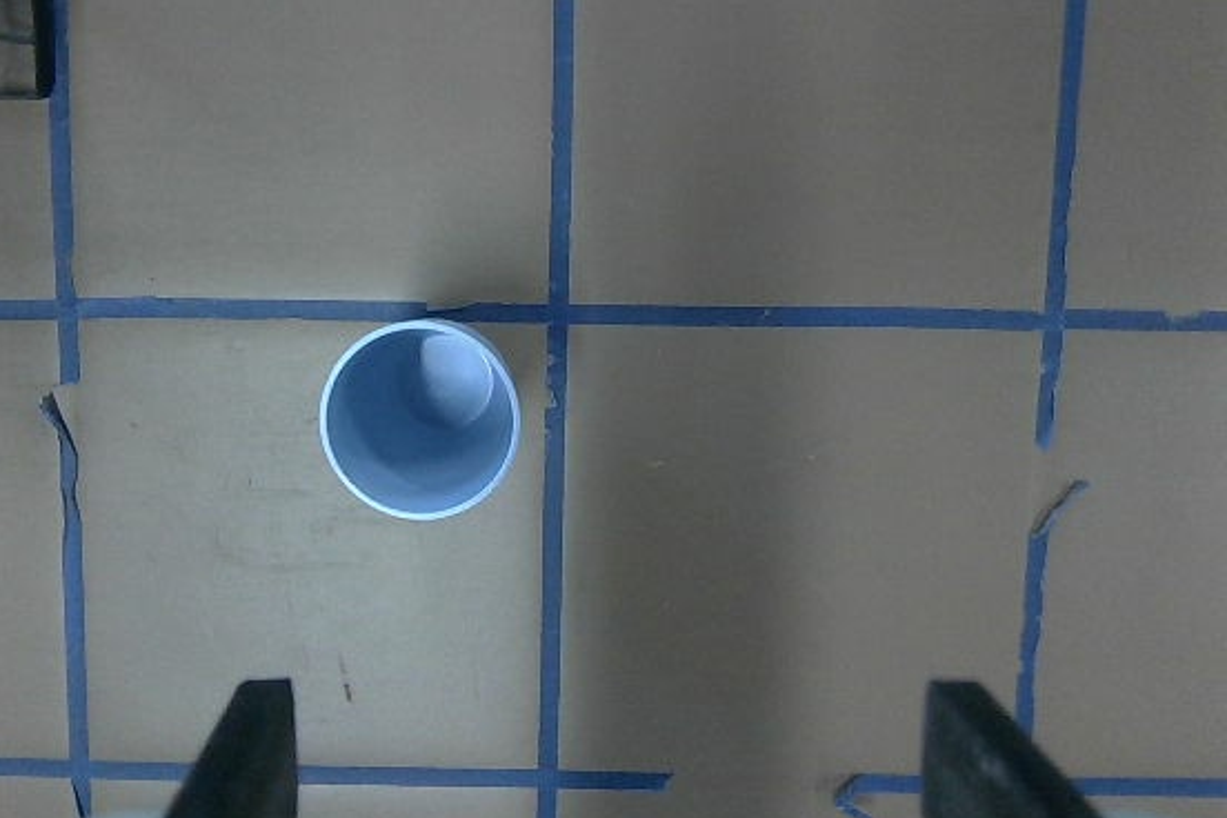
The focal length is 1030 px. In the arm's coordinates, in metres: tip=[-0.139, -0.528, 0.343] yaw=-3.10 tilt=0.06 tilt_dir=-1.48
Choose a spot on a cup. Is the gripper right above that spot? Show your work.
Cup: at (419, 419)
Spot straight below the gripper: (555, 412)
Offset right in the picture ≈ -0.067 m
Offset up in the picture ≈ -0.001 m
Picture right, in the arm's axes = (cos(yaw), sin(yaw)) = (cos(-3.10), sin(-3.10)) = (-0.999, -0.042)
Picture up, in the arm's axes = (-sin(yaw), cos(yaw)) = (0.042, -0.999)
Move = offset right × picture right + offset up × picture up = -0.067 × (-0.999, -0.042) + (-0.001) × (0.042, -0.999) = (0.067, 0.004) m
Goal = tip + move = (-0.139, -0.528) + (0.067, 0.004) = (-0.072, -0.524) m
Length of the move = √(0.067² + 0.004²) = 0.067 m
Lined up (within 0.02 m)? 0.067 ≥ 0.02, so no
